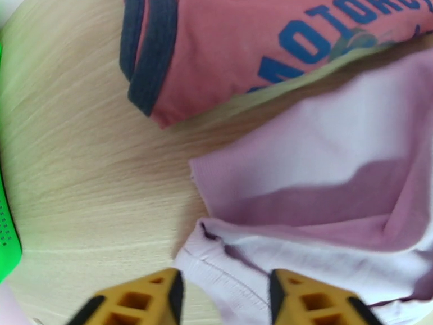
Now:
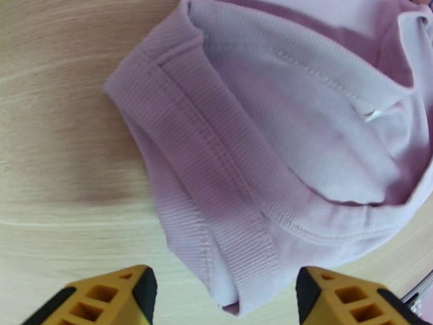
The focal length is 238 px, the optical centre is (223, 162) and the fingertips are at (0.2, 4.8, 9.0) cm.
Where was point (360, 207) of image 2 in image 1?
[391, 303]
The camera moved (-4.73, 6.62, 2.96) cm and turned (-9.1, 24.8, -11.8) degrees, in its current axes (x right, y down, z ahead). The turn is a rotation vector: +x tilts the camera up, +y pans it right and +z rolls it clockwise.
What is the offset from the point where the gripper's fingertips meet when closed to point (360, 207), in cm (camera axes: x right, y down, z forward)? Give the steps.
In image 1: (391, 303)
Lens distortion: too large to triangulate
Depth by eye ≈ 12.9 cm
Right of the camera ≈ 8.7 cm
Down from the camera ≈ 2.8 cm
From the fingertips = (right, down, depth) - fingertips = (8.7, 2.8, 12.9) - (0.2, 4.8, 9.0) = (8.5, -2.0, 3.9) cm
Between the fingers? no
